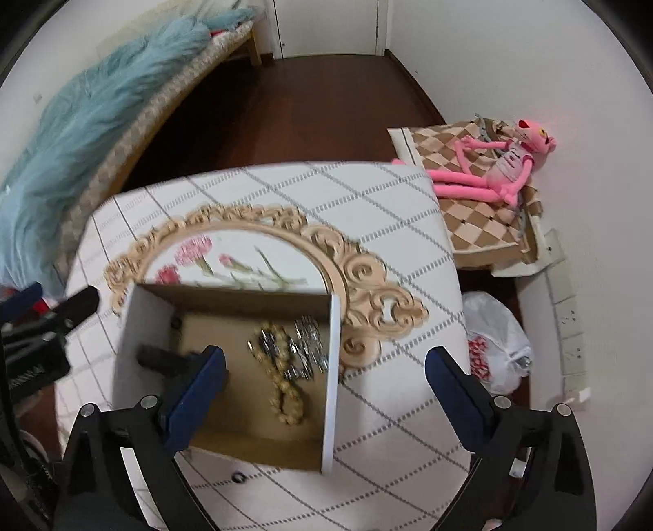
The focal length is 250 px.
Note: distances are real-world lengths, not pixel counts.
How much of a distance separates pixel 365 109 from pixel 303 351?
129.5cm

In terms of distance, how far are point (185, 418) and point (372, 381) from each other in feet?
0.559

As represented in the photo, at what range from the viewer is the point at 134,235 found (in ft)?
0.922

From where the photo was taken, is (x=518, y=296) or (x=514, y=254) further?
(x=518, y=296)

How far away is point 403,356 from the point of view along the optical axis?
211 millimetres

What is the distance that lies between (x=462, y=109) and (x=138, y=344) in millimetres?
1176

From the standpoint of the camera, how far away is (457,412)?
0.073m

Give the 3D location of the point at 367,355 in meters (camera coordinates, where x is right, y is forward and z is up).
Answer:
(0.038, 0.214, -0.069)

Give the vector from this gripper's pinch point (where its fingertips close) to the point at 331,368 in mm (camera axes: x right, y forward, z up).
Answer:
(3, 14, -17)

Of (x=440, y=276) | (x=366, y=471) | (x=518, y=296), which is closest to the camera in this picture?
(x=366, y=471)

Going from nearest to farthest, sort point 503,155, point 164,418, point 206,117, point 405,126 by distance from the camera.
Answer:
point 164,418 < point 503,155 < point 405,126 < point 206,117

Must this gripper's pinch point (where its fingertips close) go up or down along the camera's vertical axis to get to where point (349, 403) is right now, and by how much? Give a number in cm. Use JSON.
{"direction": "down", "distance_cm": 7.2}

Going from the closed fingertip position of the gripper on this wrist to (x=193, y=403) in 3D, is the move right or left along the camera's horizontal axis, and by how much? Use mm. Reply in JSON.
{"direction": "left", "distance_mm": 47}

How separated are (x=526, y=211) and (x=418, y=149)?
348mm

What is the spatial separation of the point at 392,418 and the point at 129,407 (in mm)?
232

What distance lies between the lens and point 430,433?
0.592 ft

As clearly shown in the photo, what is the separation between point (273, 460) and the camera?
132 mm

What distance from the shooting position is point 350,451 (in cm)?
18.0

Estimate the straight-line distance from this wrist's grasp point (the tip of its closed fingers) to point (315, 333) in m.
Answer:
0.092

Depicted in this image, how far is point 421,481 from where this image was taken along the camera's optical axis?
0.529 feet

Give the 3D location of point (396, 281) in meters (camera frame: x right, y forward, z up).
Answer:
(0.070, 0.239, -0.003)

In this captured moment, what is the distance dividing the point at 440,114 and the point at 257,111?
945 mm

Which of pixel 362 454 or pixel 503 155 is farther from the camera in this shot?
pixel 503 155

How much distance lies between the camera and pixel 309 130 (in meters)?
1.011

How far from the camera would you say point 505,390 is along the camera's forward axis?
0.463 meters

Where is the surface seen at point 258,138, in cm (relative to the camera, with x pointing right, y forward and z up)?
(-30.4, 100.8, 64.4)

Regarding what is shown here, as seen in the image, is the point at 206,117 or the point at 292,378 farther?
the point at 206,117
